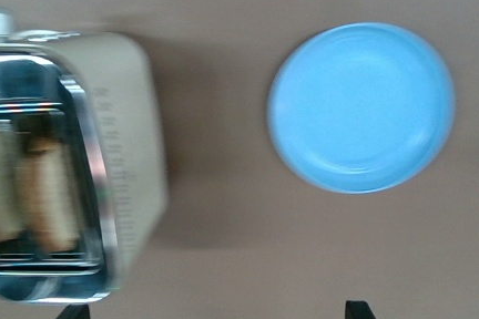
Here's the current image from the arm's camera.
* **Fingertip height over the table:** 37.3 centimetres
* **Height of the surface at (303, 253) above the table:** 0.0 centimetres
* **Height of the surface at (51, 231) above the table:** 20.1 centimetres
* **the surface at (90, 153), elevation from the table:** 17.7 centimetres
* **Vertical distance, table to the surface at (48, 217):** 20.4 centimetres
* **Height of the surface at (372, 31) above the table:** 1.6 centimetres
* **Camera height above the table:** 50.7 centimetres
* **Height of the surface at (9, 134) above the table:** 18.1 centimetres
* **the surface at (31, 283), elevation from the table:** 17.7 centimetres
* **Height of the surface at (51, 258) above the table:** 17.8 centimetres
